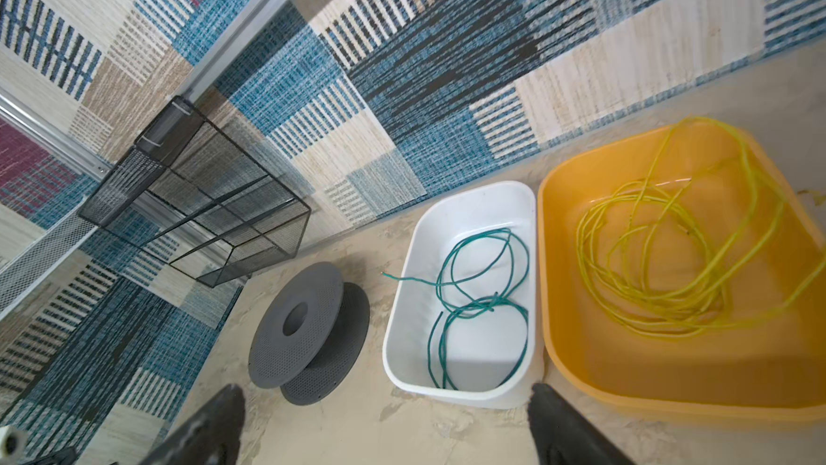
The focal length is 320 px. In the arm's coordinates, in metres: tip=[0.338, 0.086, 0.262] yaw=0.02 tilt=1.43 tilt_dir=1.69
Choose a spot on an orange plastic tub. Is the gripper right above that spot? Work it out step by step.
Orange plastic tub: pixel (709, 374)
Spot straight below the gripper: below the picture
Offset right in the picture ~ 0.121 m
Offset up in the picture ~ 0.077 m
Picture right, in the arm's axes = (cos(yaw), sin(yaw)) = (cos(0.02), sin(0.02)) = (1.000, 0.020)
Picture up, in the arm's axes = (-sin(yaw), cos(yaw)) = (-0.020, 1.000)
Move = offset right * picture right + offset up * picture up = 0.121 * (1.000, 0.020) + 0.077 * (-0.020, 1.000) = (0.119, 0.079) m
New position = tip + move = (0.338, 0.086) + (0.119, 0.079) = (0.457, 0.165) m
Length of the move = sqrt(0.119**2 + 0.079**2) = 0.143 m
Lined up (within 0.02 m)? 0.143 >= 0.02, so no
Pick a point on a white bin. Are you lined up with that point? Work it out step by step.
White bin: pixel (484, 339)
Spot straight below the gripper: below the picture
Offset right in the picture ~ -0.035 m
Offset up in the picture ~ 0.168 m
Picture right, in the arm's axes = (cos(yaw), sin(yaw)) = (cos(0.02), sin(0.02)) = (1.000, 0.020)
Picture up, in the arm's axes = (-sin(yaw), cos(yaw)) = (-0.020, 1.000)
Move = offset right * picture right + offset up * picture up = -0.035 * (1.000, 0.020) + 0.168 * (-0.020, 1.000) = (-0.038, 0.167) m
New position = tip + move = (0.338, 0.086) + (-0.038, 0.167) = (0.300, 0.253) m
Length of the move = sqrt((-0.038)**2 + 0.167**2) = 0.171 m
Lined up (within 0.02 m)? 0.171 >= 0.02, so no
